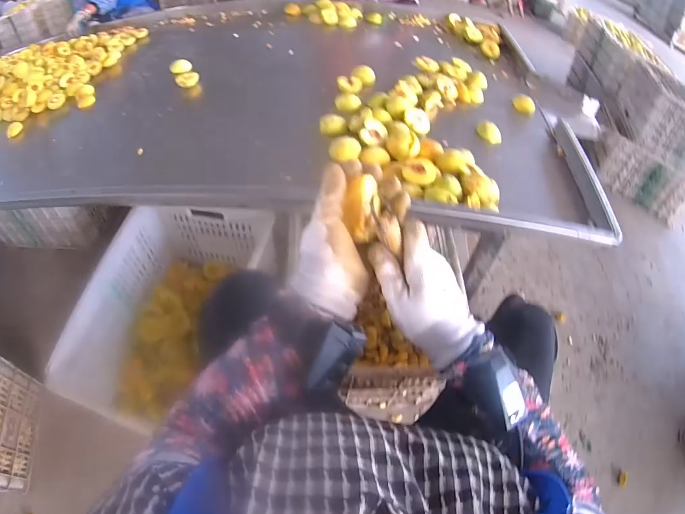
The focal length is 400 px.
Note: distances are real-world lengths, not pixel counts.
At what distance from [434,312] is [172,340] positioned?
0.766 metres

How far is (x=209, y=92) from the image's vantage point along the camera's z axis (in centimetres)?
95.5

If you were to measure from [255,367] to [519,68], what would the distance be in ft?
4.193

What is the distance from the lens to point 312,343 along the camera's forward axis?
35.7 cm

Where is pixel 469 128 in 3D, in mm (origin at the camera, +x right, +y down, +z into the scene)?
(312, -317, 910)

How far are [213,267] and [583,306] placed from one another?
111.6 cm

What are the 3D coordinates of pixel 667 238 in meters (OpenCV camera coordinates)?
(1.366, -0.131, 1.265)

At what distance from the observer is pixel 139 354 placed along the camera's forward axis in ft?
2.919

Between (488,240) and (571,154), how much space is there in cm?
36.7

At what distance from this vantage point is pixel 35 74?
3.511 feet

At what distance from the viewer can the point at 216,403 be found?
1.099 feet

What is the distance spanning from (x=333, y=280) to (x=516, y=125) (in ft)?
2.651

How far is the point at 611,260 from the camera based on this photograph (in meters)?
1.199

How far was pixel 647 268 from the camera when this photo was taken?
117.8cm

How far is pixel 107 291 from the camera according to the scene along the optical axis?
0.823m

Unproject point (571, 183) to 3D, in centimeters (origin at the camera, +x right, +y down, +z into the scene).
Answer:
(53.6, -18.6, 81.8)

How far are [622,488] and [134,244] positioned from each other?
1.448 meters

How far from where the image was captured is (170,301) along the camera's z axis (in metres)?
0.959
